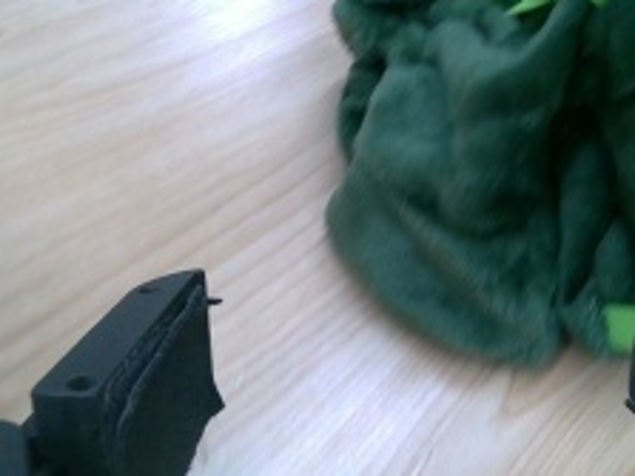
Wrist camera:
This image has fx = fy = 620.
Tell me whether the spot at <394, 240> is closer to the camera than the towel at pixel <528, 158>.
no
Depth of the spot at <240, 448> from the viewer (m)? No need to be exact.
0.19 meters
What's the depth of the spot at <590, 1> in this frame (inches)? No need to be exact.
6 inches
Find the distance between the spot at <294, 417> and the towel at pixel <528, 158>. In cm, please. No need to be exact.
11 centimeters
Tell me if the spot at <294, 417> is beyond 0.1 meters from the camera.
yes
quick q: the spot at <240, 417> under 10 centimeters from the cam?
no
